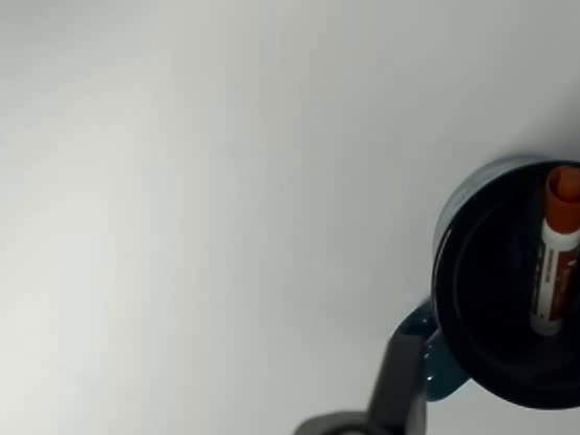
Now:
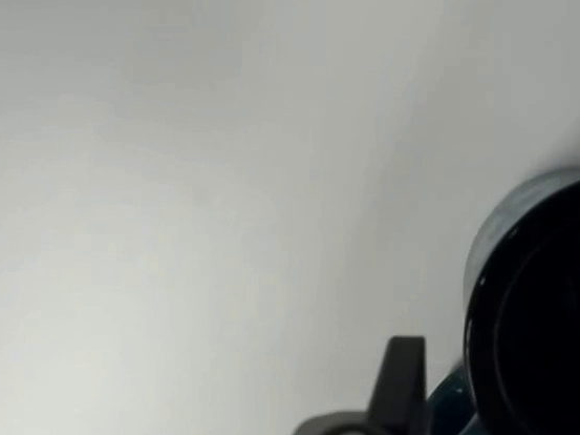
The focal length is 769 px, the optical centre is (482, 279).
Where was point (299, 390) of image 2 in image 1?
[297, 315]
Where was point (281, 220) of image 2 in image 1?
[294, 179]
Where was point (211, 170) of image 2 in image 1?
[242, 135]
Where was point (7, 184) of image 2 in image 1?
[79, 133]
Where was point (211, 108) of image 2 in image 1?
[246, 87]
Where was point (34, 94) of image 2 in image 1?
[107, 63]
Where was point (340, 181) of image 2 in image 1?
[342, 152]
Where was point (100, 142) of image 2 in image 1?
[156, 106]
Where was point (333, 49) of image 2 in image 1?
[345, 49]
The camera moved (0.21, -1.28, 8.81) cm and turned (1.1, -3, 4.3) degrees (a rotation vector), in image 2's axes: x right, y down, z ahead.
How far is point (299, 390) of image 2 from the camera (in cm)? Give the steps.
Match in image 1: (297, 315)
Lens distortion: small
Without the rotation = (297, 315) rotated by (-1.1, 3, -4.3) degrees = (343, 341)
Disparity in y = 341 − 390 = -49 px
Pixels from centre = 341 − 279 = 62 px
Depth = (focal length × move down − pixels from centre × move ahead) / disparity = (769 × (-1.28) − 62 × 8.81) / (-49) = (-984.32 − 546.22) / (-49) = -1530.54 / (-49) = 31.2 cm
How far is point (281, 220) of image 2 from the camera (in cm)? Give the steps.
Match in image 1: (294, 179)
Lens distortion: small
Without the rotation = (294, 179) rotated by (-1.1, 3, -4.3) degrees = (330, 208)
Disparity in x = 330 − 281 = 49 px
Pixels from centre = 330 − 482 = -152 px
Depth = (focal length × move right − pixels from centre × move ahead) / disparity = (769 × 0.21 − (-152) × 8.81) / 49 = (161.49 − (-1339.12)) / 49 = 1500.61 / 49 = 30.6 cm
